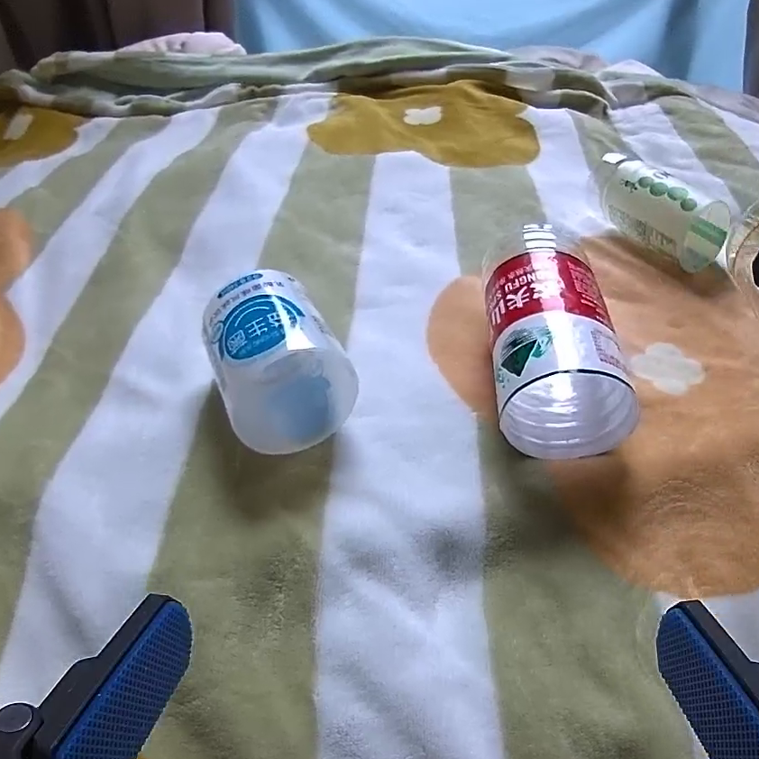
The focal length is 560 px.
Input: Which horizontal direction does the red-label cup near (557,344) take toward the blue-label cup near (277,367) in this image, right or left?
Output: left
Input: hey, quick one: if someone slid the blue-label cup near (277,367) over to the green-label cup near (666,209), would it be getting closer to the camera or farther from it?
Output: farther
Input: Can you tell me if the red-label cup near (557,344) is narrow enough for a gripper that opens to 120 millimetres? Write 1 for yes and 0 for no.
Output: 1
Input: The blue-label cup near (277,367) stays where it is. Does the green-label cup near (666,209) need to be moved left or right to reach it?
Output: left
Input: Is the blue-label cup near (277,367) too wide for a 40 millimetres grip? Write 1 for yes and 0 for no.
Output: 1
